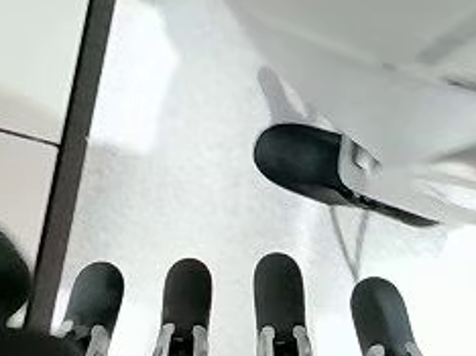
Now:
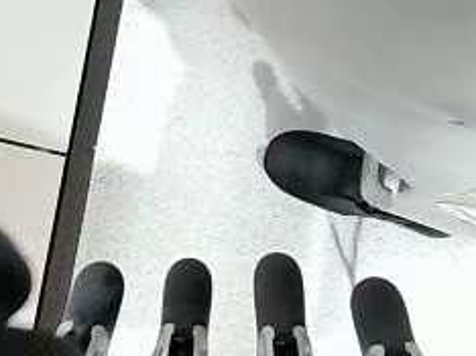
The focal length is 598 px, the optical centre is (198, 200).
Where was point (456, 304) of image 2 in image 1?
[439, 291]
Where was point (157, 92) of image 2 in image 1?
[151, 84]
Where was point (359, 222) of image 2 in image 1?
[346, 212]
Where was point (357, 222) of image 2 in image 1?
[344, 212]
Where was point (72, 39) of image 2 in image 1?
[67, 27]
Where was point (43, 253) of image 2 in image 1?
[35, 245]
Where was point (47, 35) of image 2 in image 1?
[43, 27]
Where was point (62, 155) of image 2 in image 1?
[55, 146]
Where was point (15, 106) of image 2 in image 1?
[11, 96]
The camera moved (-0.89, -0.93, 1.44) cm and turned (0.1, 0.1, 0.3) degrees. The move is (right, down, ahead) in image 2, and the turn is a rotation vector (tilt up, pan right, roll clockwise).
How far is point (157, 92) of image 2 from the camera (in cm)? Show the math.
In image 1: (151, 84)
Lens distortion: small
With the camera's turn undone = (151, 84) rotated by (-0.1, -0.1, -0.3) degrees = (149, 85)
Shift in x = 149 - 157 = -8 px, too small to triangulate
Estimated depth ~ 60.7 cm
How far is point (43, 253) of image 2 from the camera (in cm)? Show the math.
In image 1: (35, 245)
Lens distortion: small
With the camera's turn undone = (35, 245) rotated by (-0.1, -0.1, -0.3) degrees = (34, 247)
Shift in x = 34 - 43 = -9 px, too small to triangulate
Estimated depth ~ 56.4 cm
